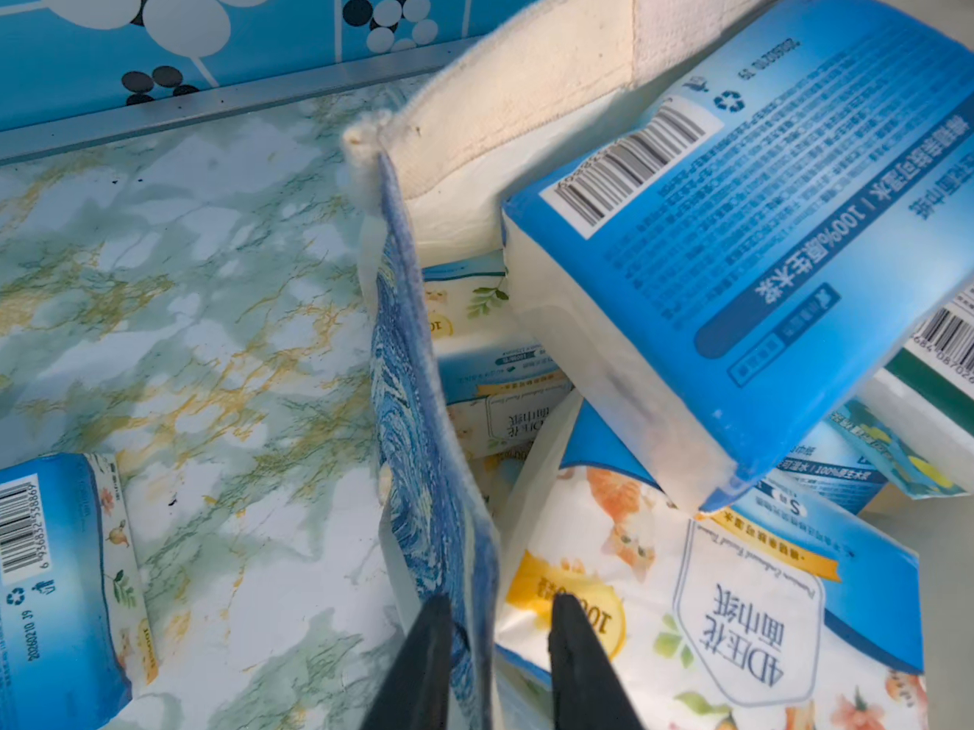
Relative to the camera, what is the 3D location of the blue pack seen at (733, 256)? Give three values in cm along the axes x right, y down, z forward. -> [5.9, -1.9, 12.0]
